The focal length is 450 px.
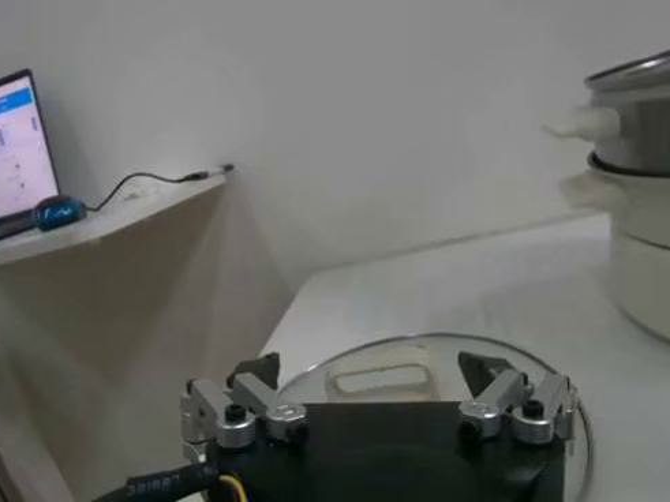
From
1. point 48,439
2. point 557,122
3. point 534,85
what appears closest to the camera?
point 557,122

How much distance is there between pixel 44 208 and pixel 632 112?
59.6 cm

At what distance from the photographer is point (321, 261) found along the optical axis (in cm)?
80.2

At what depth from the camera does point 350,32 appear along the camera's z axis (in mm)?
678

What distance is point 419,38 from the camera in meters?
0.67

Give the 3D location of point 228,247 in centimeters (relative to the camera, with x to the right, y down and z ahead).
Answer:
(-19.2, -0.6, 82.0)

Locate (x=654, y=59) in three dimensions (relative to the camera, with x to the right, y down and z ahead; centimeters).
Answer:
(32.4, -19.4, 44.9)

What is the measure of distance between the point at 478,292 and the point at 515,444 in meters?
0.43

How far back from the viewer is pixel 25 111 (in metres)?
0.73

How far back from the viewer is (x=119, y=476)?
3.421ft

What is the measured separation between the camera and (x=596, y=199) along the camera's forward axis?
36.0cm

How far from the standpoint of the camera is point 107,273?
0.87 meters

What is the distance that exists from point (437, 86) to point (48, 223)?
0.56m

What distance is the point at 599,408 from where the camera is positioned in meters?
0.32

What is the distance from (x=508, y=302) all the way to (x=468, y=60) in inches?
14.66

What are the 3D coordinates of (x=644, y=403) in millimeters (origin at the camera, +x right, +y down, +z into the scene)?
(219, 107, 309)

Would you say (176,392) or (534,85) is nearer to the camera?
(534,85)

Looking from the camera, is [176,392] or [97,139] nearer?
[97,139]

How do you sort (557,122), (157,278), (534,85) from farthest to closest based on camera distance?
(157,278), (534,85), (557,122)

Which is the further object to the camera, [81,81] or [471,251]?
[81,81]

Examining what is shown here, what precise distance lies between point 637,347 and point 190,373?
795 mm

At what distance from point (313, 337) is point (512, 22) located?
52.3cm

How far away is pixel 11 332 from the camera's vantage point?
0.95 meters
